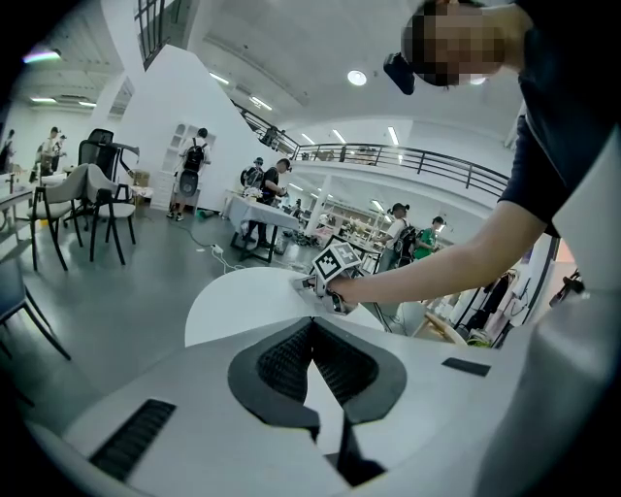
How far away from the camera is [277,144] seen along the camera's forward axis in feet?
19.494

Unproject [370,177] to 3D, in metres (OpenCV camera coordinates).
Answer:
(1.868, -2.089, 4.190)

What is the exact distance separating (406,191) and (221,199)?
5.259m

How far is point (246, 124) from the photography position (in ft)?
10.777

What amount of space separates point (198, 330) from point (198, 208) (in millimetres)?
4284

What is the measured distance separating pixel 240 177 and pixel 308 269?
11.157 ft

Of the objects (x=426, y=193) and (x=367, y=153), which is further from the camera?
(x=367, y=153)

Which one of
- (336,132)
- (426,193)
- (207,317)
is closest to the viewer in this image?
(207,317)

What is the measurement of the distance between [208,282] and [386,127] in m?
7.981

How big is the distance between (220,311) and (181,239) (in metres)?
2.216

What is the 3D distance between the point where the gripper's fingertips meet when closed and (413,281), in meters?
0.262

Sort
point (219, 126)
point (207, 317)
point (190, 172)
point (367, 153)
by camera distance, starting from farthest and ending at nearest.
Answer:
point (367, 153) → point (219, 126) → point (190, 172) → point (207, 317)

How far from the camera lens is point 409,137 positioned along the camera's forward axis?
3.715 m

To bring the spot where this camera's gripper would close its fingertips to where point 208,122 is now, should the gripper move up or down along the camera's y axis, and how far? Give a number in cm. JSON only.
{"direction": "up", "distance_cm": 297.3}

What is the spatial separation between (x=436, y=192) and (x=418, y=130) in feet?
8.126

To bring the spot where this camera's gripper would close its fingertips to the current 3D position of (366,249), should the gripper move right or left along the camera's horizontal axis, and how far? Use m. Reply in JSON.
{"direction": "right", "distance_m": 0.746}

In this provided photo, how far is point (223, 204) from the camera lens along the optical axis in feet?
12.554

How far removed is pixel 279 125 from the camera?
7.847 metres

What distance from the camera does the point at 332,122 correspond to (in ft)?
19.047

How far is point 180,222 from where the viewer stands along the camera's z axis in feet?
7.227

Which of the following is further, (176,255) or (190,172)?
(190,172)

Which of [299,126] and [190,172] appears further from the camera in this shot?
[299,126]

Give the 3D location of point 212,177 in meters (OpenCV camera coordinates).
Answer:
(-2.558, -1.735, 3.217)

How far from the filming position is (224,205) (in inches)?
148.41

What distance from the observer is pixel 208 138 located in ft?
8.755

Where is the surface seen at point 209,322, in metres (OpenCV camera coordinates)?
(-0.186, 0.145, 0.219)

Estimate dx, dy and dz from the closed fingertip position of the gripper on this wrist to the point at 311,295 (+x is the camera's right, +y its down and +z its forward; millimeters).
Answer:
(-3, 113, 346)
